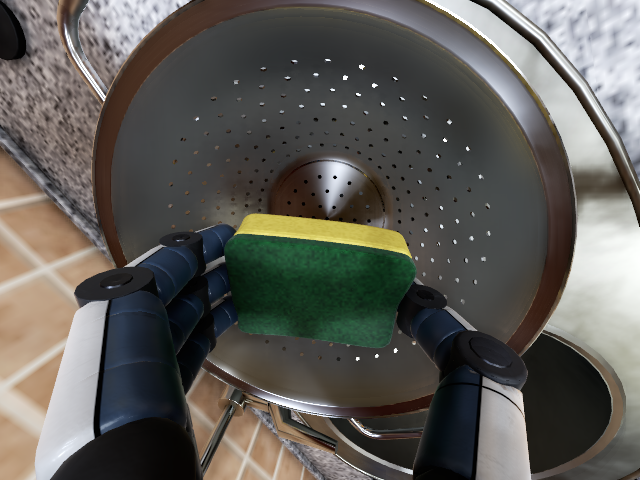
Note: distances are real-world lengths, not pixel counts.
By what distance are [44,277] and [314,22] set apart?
14.75 inches

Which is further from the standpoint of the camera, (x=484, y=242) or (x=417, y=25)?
(x=484, y=242)

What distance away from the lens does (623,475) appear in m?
0.314

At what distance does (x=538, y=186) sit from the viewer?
0.087 m

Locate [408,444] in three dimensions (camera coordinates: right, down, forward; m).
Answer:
(0.173, 0.399, 0.446)

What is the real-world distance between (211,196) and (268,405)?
289 millimetres

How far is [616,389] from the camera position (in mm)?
254

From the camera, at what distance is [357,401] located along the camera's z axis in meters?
0.169

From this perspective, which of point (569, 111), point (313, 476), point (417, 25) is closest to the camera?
point (417, 25)

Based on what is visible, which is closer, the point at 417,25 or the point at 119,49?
the point at 417,25

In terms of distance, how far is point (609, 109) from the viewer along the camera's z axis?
0.161 meters

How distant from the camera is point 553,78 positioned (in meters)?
0.159

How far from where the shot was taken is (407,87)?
109 mm

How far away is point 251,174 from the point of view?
0.638 feet

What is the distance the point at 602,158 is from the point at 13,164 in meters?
0.585

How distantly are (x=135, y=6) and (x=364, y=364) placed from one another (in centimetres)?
35.2

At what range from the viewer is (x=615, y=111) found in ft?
0.528

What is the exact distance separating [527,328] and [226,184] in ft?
0.700

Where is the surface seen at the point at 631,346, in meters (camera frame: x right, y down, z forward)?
(0.316, 0.108, 0.232)

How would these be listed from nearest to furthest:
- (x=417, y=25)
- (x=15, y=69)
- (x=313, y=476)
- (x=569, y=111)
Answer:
(x=417, y=25)
(x=569, y=111)
(x=15, y=69)
(x=313, y=476)

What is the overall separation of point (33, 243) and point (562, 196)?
452 mm

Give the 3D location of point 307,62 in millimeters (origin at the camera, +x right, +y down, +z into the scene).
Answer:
(-6, -87, 112)

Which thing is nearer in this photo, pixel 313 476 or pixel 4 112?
pixel 4 112
